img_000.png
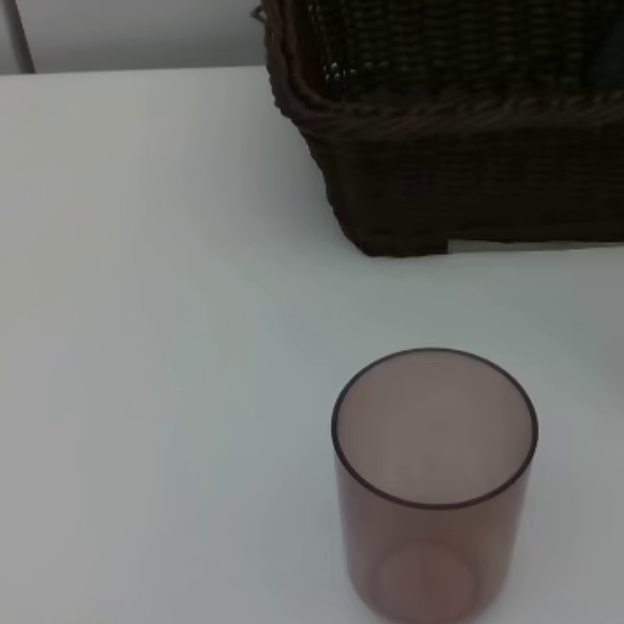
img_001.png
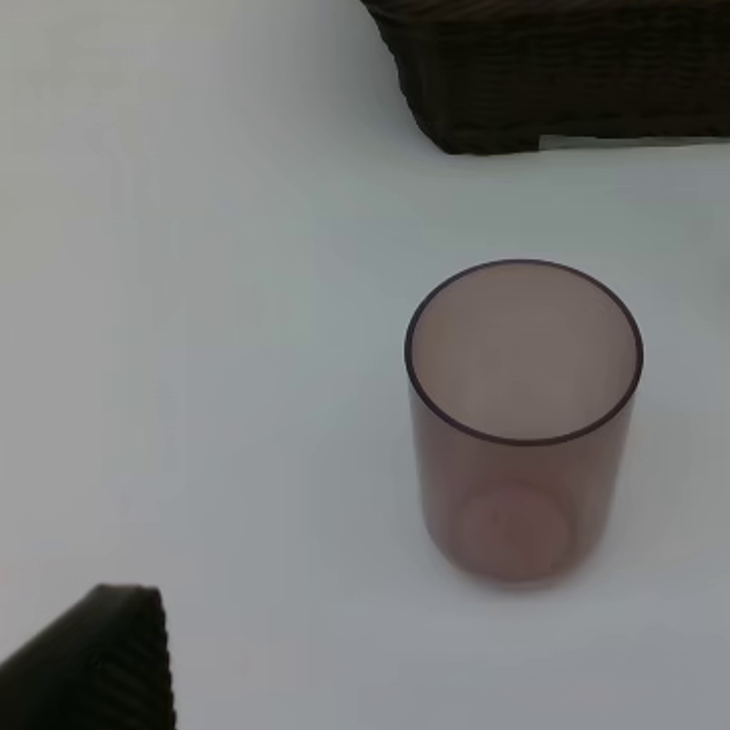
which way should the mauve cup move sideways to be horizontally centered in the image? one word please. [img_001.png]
left
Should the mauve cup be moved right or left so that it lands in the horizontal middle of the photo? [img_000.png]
left
